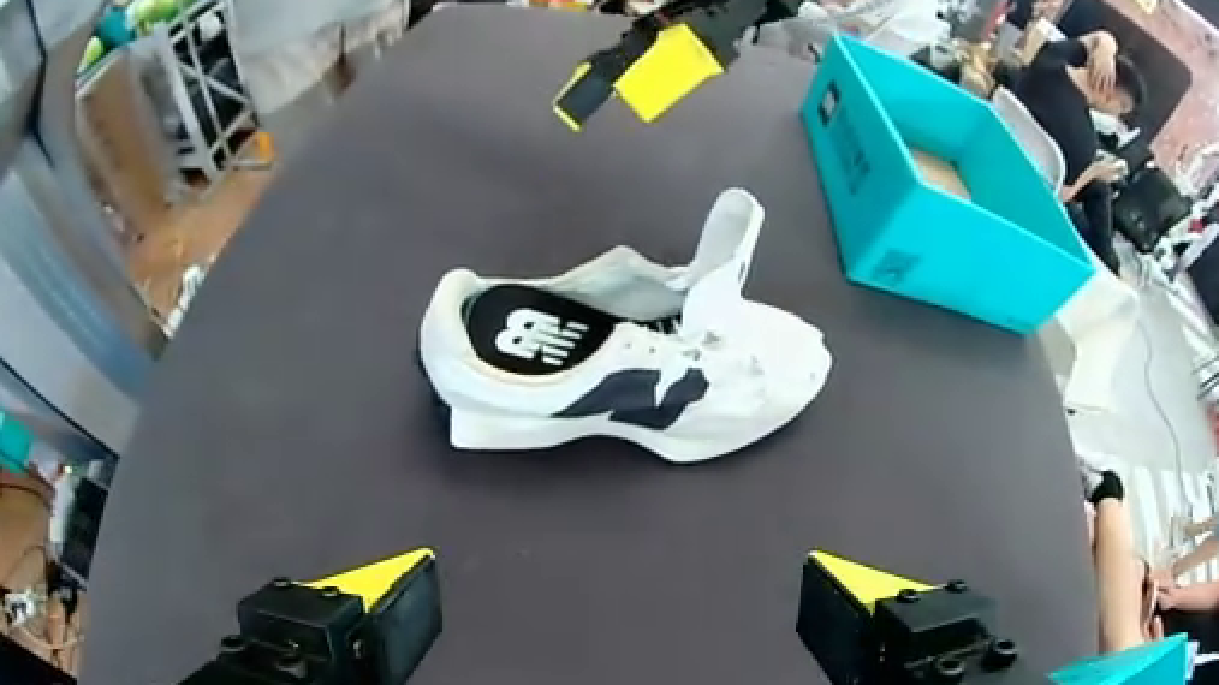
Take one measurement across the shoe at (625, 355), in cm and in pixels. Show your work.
Real size ≈ 13.9 cm
Edges: (596, 257), (655, 456)
Size in the image = sqrt((655 - 596)^2 + (456 - 257)^2) = 208 px
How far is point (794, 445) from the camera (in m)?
0.377
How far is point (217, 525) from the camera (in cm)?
27.3
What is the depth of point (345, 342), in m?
0.364
